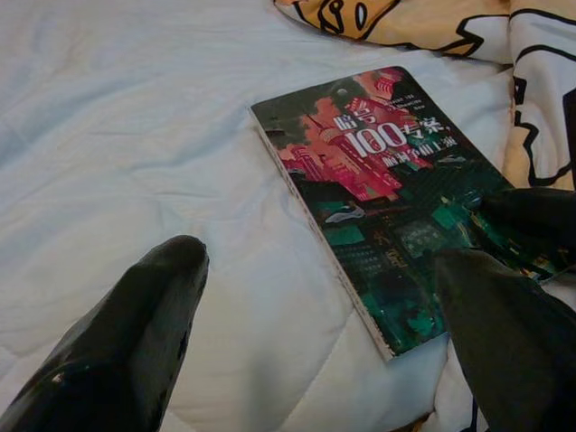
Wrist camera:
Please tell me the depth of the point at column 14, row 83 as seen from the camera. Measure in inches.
12 in.
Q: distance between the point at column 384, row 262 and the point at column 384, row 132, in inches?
4 in.
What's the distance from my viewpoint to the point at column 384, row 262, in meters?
0.21 m.
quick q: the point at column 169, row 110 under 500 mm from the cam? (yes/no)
Yes.
